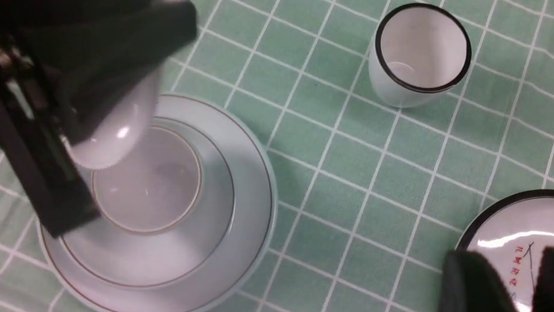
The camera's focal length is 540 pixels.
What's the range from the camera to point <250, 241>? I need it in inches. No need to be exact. 17 inches
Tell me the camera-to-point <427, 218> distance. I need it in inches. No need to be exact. 18 inches
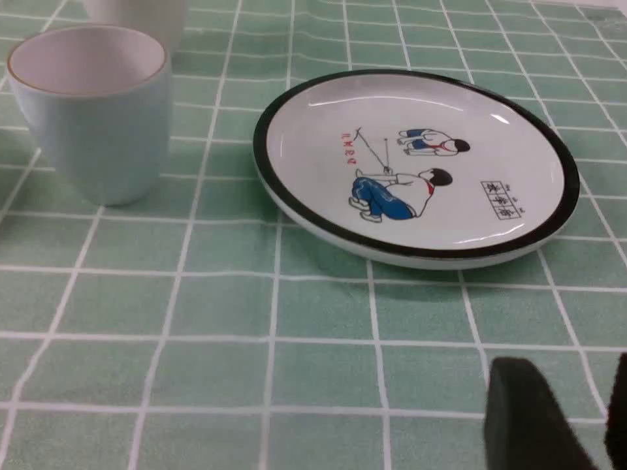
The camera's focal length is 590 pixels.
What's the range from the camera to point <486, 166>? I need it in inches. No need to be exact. 15 inches
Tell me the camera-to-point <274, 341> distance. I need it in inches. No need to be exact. 11 inches
